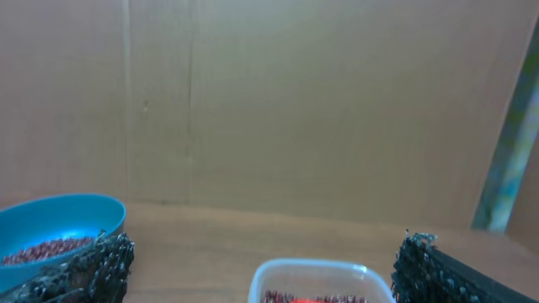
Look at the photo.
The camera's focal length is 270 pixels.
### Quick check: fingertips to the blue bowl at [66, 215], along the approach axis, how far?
about 25.8 cm

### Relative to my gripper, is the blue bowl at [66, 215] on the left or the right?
left

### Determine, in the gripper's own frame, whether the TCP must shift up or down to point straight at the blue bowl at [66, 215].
down

